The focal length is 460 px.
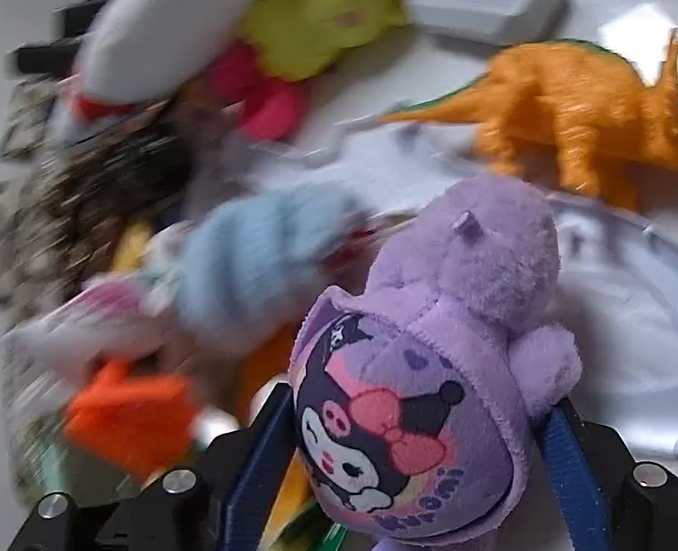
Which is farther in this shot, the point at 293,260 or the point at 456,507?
the point at 293,260

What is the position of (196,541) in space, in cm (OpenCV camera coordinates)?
(-2.8, 4.9, 7.4)

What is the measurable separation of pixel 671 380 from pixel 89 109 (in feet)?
1.18

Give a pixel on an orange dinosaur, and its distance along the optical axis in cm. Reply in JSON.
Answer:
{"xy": [592, 113], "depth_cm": 11.5}

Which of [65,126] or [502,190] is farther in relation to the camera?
[65,126]

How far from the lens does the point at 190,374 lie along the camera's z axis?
199 millimetres

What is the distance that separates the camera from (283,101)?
0.28 m

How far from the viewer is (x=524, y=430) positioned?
9.8cm

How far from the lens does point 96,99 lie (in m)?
0.27

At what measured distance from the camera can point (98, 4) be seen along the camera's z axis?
448 millimetres

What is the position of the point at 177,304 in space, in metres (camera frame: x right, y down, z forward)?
(-0.069, 0.012, 0.189)

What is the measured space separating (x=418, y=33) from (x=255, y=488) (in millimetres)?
230

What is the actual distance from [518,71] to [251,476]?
0.14 metres

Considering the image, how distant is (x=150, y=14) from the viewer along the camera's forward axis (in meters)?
0.22

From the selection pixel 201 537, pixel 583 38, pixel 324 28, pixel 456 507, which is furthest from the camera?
pixel 324 28

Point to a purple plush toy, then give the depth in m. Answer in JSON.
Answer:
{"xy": [435, 400], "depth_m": 0.094}

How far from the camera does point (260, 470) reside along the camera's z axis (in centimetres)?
9.5

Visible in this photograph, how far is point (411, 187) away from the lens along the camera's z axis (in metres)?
0.20

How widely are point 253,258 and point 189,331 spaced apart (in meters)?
0.04
